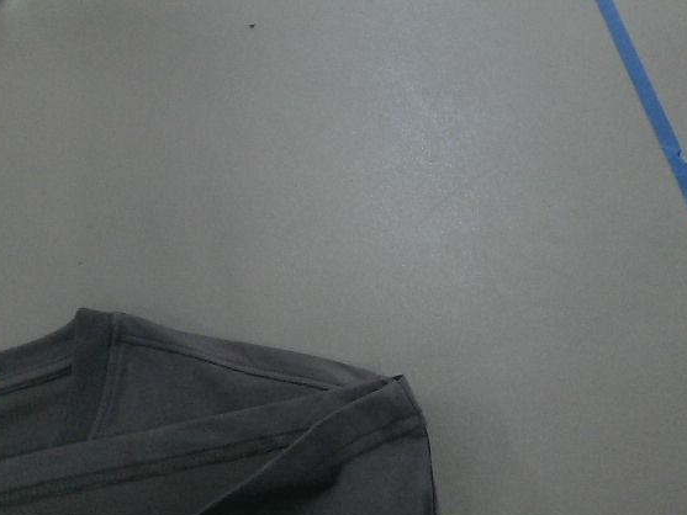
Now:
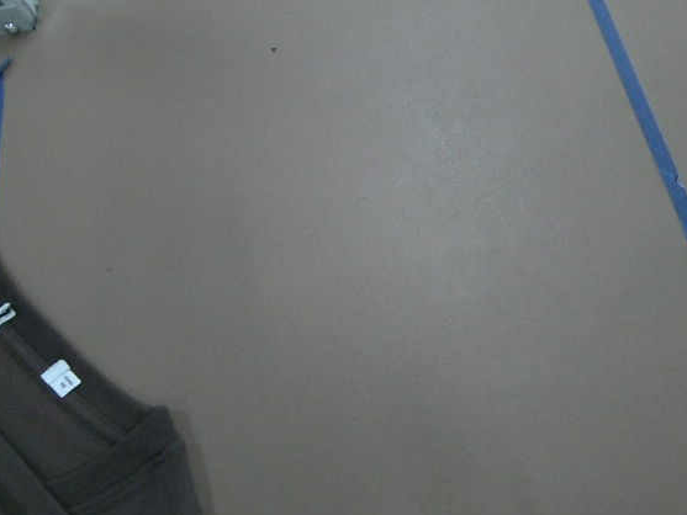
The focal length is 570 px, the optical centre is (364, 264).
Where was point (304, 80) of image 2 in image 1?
[284, 58]
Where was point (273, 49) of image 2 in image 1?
[250, 26]
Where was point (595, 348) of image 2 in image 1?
[599, 333]
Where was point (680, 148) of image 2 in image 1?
[682, 122]
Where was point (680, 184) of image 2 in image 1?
[683, 158]
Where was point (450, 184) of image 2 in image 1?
[442, 164]
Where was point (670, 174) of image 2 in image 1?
[672, 149]
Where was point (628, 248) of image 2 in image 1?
[631, 227]
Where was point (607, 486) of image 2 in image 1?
[616, 478]
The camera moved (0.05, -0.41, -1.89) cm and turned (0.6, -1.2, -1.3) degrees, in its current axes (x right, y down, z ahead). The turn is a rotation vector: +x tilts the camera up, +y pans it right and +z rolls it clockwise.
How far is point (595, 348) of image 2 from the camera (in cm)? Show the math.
Same point in image 1: (599, 333)
Lens distortion: small
With the camera's turn undone = (599, 333) rotated by (-0.6, 1.2, 1.3) degrees = (612, 345)
Disparity in x = 612 - 595 = 17 px
Pixels from centre = 612 - 364 = 248 px
Depth = (focal length * move right - pixels from centre * move ahead) / disparity = (570 * 0.05 - 248 * (-1.89)) / 17 = (28.5 - (-468.72)) / 17 = 497.22 / 17 = 29.2 cm
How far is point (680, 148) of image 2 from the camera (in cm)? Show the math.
Same point in image 1: (682, 122)
Lens distortion: small
With the camera's turn undone = (682, 122) rotated by (-0.6, 1.2, 1.3) degrees = (700, 134)
Disparity in x = 700 - 680 = 20 px
Pixels from centre = 700 - 364 = 336 px
Depth = (focal length * move right - pixels from centre * move ahead) / disparity = (570 * 0.05 - 336 * (-1.89)) / 20 = (28.5 - (-635.04)) / 20 = 663.54 / 20 = 33.2 cm
